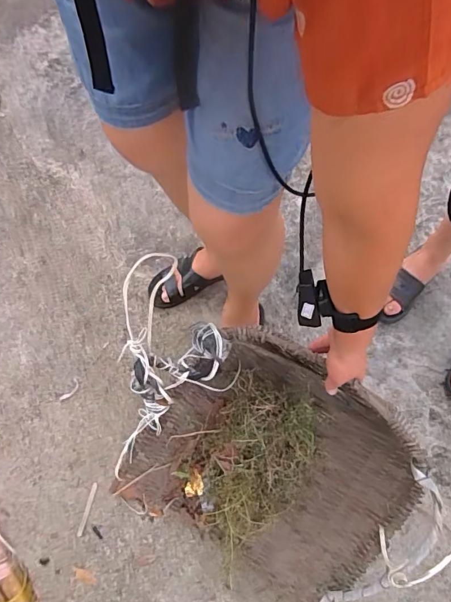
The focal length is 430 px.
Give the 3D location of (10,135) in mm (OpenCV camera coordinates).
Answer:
(-632, -466, 1372)

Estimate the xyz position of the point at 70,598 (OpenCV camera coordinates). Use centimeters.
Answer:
(-32.1, 61.7, 79.5)

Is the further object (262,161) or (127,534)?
(127,534)

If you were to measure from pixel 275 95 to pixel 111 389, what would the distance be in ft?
2.433

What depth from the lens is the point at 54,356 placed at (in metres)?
1.039

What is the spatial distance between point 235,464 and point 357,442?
0.255m

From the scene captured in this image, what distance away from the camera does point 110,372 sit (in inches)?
39.91

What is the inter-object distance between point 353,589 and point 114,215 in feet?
3.433

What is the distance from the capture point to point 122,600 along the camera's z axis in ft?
2.595

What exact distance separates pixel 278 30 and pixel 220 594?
91.5 cm

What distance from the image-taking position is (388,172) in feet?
1.087

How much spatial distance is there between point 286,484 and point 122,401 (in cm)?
47.0

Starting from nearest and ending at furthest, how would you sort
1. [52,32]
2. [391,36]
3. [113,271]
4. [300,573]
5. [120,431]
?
[391,36] → [300,573] → [120,431] → [113,271] → [52,32]

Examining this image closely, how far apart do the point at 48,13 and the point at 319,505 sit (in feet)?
5.672

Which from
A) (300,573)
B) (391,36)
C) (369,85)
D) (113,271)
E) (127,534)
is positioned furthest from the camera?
(113,271)

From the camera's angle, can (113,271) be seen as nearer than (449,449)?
No

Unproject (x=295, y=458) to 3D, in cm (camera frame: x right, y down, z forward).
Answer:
(11.5, 26.4, 67.0)

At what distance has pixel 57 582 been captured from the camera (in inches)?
31.73

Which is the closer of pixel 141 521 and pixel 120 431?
pixel 141 521

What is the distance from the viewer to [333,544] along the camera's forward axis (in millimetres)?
684

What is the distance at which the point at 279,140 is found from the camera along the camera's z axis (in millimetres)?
515

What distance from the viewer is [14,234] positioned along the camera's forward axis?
1203 millimetres

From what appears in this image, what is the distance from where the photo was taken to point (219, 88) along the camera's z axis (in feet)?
1.634
